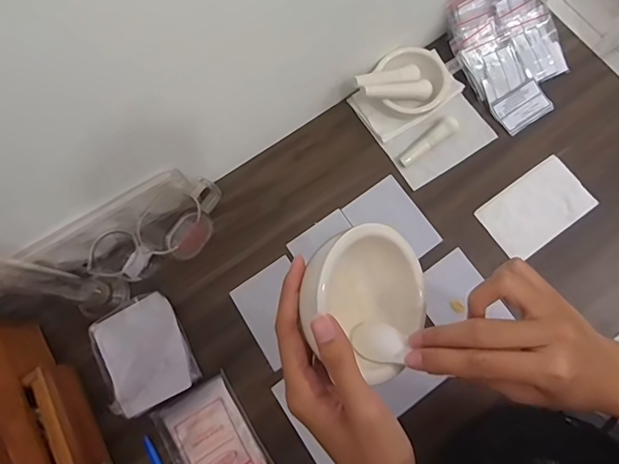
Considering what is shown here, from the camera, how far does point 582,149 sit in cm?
58.6

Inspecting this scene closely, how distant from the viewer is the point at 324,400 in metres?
0.28

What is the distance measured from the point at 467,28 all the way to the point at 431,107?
0.12 metres

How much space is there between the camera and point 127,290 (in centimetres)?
61.7

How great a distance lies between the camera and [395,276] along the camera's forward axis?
0.33 metres

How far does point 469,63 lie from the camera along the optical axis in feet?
1.97

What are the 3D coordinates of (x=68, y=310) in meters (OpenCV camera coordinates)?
(-0.291, 0.092, 0.608)

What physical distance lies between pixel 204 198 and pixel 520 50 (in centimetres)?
47.8

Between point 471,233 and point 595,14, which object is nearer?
point 471,233

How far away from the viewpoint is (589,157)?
23.03 inches

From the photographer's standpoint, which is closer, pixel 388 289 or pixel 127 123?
pixel 388 289

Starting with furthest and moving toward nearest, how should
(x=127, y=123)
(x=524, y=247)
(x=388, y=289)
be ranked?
(x=524, y=247)
(x=127, y=123)
(x=388, y=289)

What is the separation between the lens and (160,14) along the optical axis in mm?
510

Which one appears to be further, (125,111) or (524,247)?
(524,247)

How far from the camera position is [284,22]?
0.54 m

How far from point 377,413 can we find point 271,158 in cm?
42.9

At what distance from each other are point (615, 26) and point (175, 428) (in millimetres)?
1693

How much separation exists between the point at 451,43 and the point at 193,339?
1.673ft

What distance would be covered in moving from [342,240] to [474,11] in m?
0.47

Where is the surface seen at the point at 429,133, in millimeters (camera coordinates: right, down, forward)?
(161, -132, 598)

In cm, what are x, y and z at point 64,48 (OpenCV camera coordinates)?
(-24.7, -18.8, 47.5)

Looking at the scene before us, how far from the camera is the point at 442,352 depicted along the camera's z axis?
28.3cm

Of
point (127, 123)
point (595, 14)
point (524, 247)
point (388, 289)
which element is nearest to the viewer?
point (388, 289)
